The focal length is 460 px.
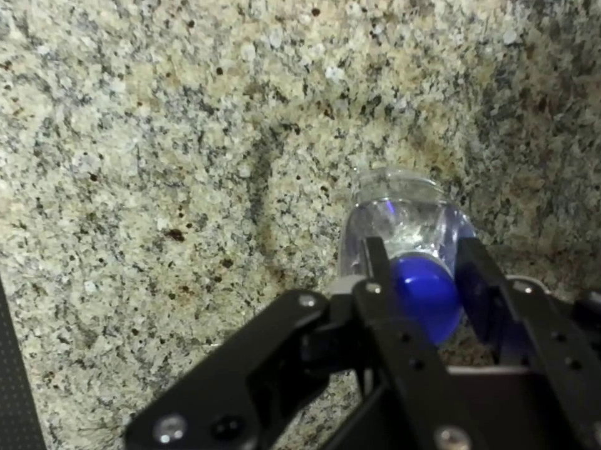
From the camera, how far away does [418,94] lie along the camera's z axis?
311mm

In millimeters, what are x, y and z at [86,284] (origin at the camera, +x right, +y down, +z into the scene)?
(-155, 43, 351)

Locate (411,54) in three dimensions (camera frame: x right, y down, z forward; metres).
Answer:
(0.075, -0.115, 0.305)

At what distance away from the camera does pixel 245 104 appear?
0.315 metres

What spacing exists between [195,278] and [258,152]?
10.5 cm

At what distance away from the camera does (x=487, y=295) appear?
0.429 ft

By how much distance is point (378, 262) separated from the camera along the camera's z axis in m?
0.144

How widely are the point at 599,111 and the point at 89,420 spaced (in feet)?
1.489

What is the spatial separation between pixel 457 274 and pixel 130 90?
251 mm

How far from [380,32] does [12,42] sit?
0.772 feet

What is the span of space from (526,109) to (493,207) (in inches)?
2.90

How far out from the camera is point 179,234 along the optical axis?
1.115 ft

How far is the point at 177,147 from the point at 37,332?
0.584ft

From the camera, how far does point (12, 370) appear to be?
51.46 inches

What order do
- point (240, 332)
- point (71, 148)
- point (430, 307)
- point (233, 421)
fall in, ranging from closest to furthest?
point (233, 421), point (240, 332), point (430, 307), point (71, 148)

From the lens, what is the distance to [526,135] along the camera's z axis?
31.7cm

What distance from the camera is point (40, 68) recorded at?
31.3 centimetres

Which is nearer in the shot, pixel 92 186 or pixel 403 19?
pixel 403 19

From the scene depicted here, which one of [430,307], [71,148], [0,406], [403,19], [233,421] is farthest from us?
[0,406]

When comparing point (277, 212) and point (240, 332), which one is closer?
point (240, 332)

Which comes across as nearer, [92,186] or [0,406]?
[92,186]

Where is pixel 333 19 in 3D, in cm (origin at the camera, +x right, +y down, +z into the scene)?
(2.2, -13.5, 30.1)

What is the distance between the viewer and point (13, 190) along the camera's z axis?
334 millimetres
